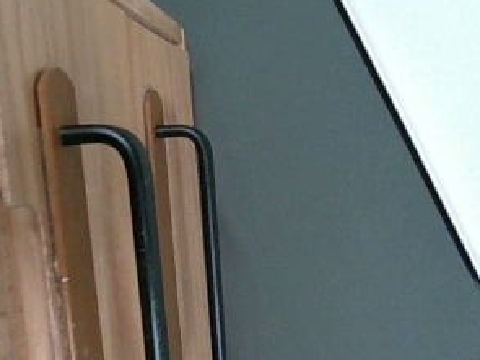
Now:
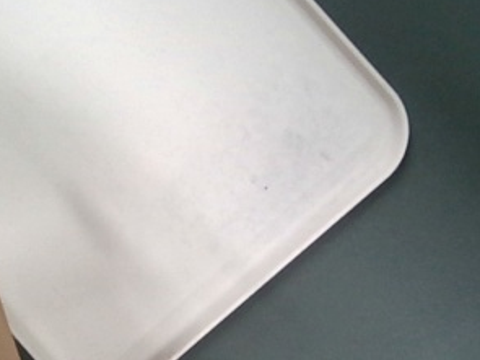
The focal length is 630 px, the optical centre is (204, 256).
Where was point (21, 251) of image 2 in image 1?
[478, 159]
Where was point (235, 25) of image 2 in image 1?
out of view
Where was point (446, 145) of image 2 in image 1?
out of view
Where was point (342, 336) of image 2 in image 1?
out of view
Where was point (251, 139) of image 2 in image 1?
out of view
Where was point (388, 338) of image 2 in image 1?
out of view
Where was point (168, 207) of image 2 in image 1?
out of view
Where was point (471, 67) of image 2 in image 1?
out of view
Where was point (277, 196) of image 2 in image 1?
out of view
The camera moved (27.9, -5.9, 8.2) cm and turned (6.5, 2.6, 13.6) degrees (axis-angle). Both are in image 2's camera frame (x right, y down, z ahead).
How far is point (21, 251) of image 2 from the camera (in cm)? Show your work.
Match in image 1: (478, 159)
Lens distortion: small
Corrected for the turn = (478, 159) rotated by (-6.5, -2.6, -13.6) degrees = (420, 176)
Disparity in x = 420 − 21 = 399 px
Pixels from centre = 420 − 204 = 216 px
Depth = (focal length × move right − pixels from centre × move ahead) / disparity = (630 × 27.9 − 216 × 8.2) / 399 = (17577 − 1771.2) / 399 = 15805.8 / 399 = 39.6 cm
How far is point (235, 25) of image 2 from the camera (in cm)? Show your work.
Match in image 1: out of view, so can't triangulate
Estimated depth ≈ 36.5 cm
